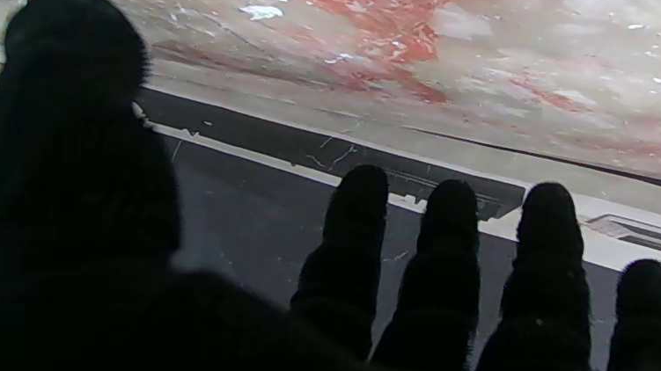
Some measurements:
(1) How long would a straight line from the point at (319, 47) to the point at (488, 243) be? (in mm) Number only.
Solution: 307
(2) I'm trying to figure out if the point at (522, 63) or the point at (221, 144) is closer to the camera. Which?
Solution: point at (522, 63)
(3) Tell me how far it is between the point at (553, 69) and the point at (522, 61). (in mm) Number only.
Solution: 18
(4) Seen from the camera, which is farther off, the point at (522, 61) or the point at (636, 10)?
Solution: point at (522, 61)
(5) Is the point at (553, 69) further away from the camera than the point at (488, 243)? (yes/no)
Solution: No.
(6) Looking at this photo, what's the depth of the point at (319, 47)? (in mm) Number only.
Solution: 334
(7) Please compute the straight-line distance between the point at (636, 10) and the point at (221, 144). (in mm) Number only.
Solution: 608
